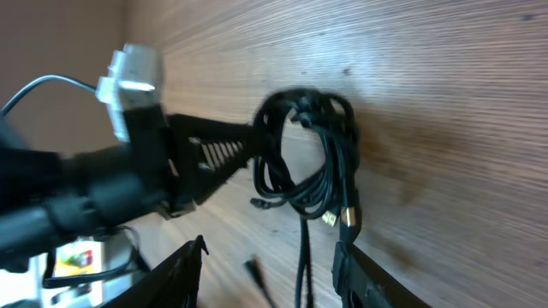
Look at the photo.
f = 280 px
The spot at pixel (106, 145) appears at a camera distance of 820 millimetres.
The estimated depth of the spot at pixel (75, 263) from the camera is 2032 millimetres.
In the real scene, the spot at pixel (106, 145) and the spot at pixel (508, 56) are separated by 910 millimetres, point to point.
